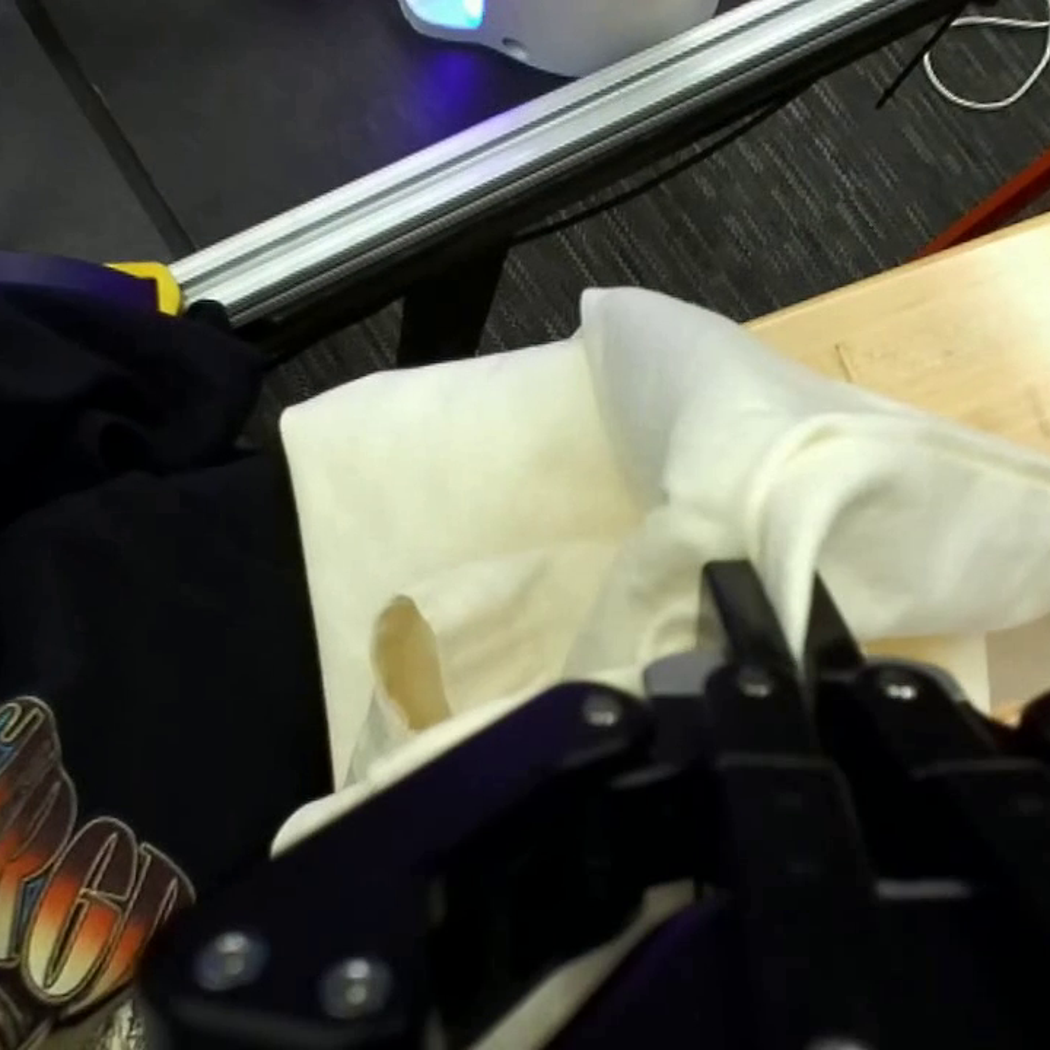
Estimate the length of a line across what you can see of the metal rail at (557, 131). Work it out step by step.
Physical span ≈ 3.2 cm
Edge pixels: (542, 98), (574, 169)
Span in the image = √((574 − 542)² + (169 − 98)²) = 78 px
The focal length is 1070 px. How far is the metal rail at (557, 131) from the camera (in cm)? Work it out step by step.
Depth = focal length × physical span ÷ span in the image = 1070 × 3.2 ÷ 78 = 43.9 cm
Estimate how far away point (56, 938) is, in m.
0.267
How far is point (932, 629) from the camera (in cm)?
18.6
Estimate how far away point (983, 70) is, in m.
1.611
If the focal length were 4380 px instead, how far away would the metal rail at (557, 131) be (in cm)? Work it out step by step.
Depth = focal length × physical span ÷ span in the image = 4380 × 3.2 ÷ 78 = 179.7 cm
